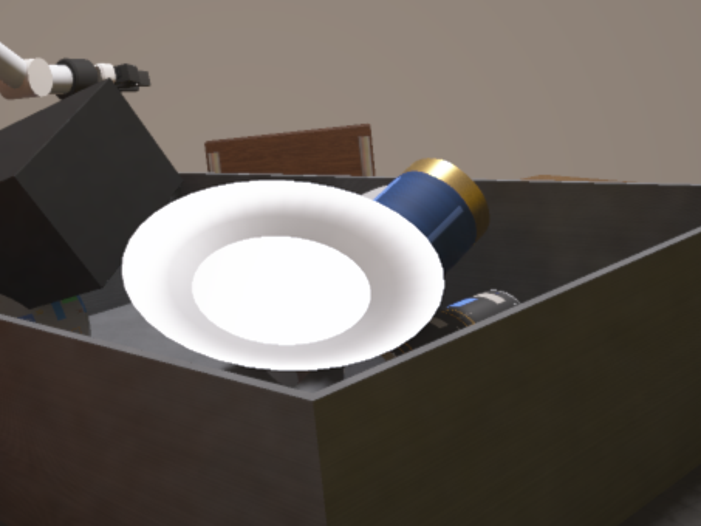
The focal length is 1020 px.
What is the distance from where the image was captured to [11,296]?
0.71 meters

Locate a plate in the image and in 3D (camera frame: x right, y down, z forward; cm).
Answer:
[282, 276], at (-3.7, 0.7, 55.7)

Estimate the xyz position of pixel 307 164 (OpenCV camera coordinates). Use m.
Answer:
(-0.109, -0.247, 2.560)

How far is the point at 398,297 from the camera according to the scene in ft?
1.77

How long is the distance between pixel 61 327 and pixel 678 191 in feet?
1.41

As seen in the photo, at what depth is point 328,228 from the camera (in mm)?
590

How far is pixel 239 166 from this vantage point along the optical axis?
100.95 inches

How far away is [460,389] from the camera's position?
396 millimetres

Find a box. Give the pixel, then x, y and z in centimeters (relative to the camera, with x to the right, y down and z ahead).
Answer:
(36, 204), at (-20.2, -3.7, 64.1)

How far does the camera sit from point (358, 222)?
1.936 feet

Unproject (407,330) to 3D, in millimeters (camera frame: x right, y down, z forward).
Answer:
(28, 33, 505)

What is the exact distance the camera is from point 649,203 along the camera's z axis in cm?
67.9

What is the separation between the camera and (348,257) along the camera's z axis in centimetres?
57.6
